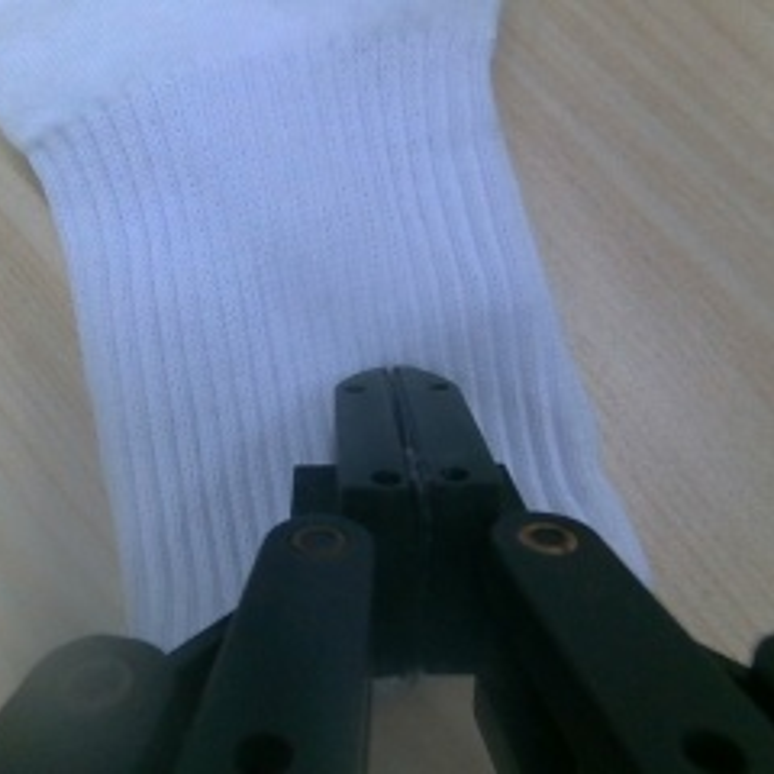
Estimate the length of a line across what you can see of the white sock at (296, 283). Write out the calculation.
Physical size ≈ 7.5 cm
Opposite edges: (83, 341), (525, 222)
Apparent size = √((525 − 83)² + (341 − 222)²) = 458 px
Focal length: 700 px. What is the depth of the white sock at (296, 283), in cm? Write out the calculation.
Depth = focal length × physical size ÷ apparent size = 700 × 7.5 ÷ 458 = 11.5 cm
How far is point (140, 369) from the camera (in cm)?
10.9
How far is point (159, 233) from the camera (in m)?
0.11
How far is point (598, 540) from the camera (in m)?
0.06
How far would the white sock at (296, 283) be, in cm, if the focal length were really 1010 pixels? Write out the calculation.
Depth = focal length × physical size ÷ apparent size = 1010 × 7.5 ÷ 458 = 16.5 cm
